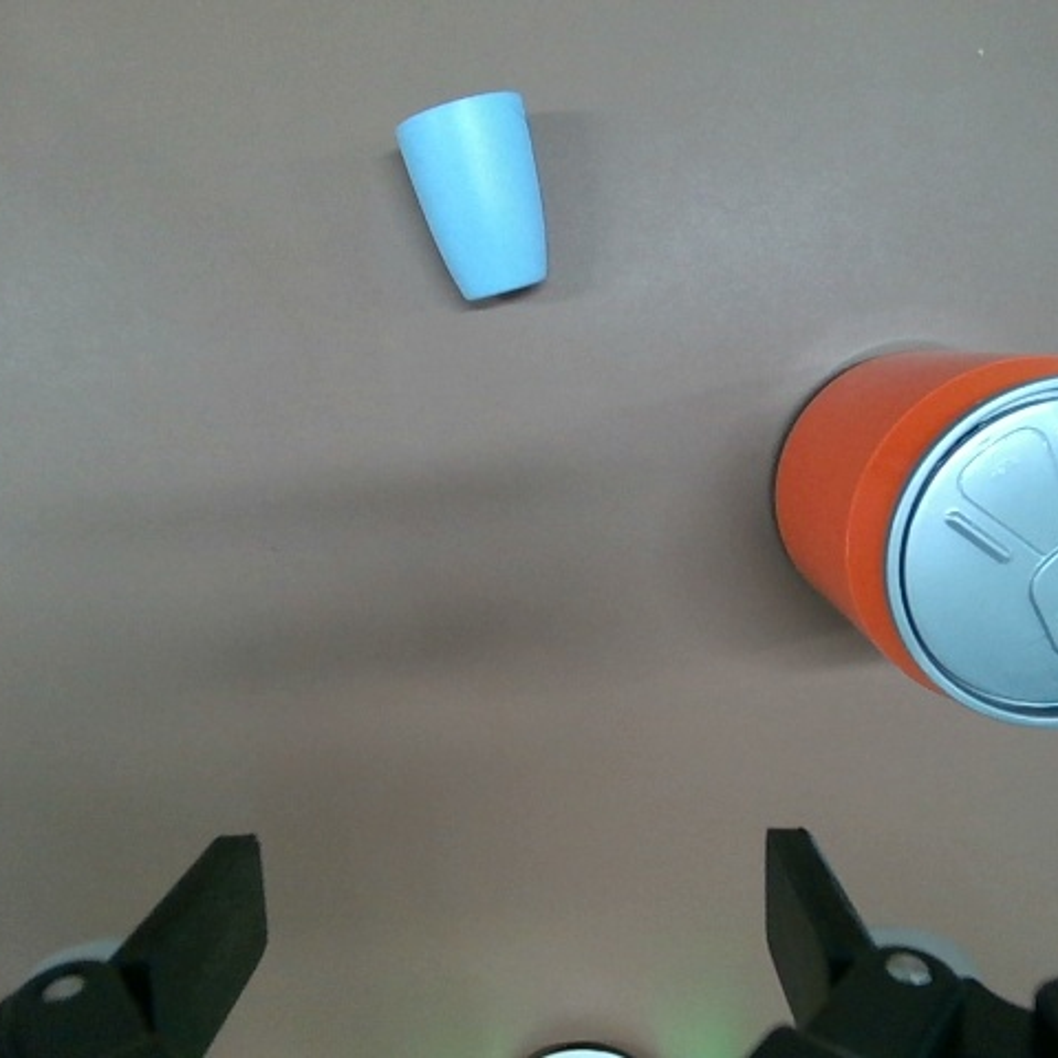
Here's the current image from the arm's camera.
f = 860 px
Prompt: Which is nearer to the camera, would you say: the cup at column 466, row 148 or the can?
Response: The can.

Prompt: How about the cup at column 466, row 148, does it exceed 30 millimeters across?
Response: Yes.

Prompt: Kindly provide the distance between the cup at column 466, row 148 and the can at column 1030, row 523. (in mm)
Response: Around 358 millimeters.

